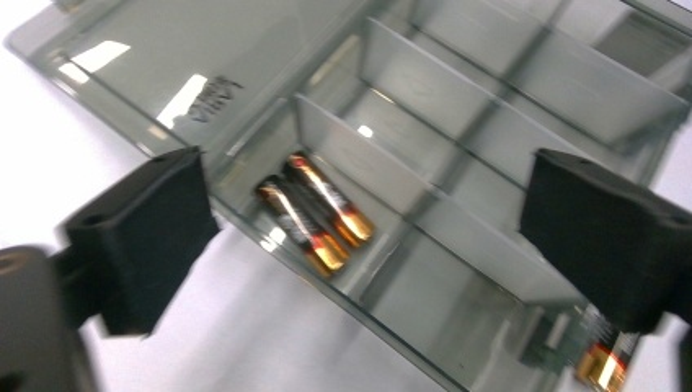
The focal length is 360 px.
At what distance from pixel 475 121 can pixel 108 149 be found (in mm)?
171

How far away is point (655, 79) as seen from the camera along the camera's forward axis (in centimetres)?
18.2

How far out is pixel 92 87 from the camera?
17.1 cm

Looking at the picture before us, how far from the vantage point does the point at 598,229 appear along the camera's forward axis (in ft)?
0.234

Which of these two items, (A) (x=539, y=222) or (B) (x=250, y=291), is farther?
(B) (x=250, y=291)

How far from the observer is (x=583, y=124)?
183 mm

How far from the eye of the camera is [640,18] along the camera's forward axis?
17.3 cm

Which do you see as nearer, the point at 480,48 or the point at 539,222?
the point at 539,222

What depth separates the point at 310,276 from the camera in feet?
0.386

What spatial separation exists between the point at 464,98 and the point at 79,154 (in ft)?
0.585

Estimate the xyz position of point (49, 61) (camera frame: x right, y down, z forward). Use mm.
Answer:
(-147, -67, 175)

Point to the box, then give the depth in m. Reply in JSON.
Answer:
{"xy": [457, 106], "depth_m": 0.157}

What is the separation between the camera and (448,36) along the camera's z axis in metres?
0.194

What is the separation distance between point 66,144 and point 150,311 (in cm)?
14.5

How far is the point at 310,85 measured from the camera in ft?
0.590

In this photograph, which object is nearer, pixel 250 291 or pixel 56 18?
pixel 250 291

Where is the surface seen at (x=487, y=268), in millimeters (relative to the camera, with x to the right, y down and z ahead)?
(60, 31, 151)
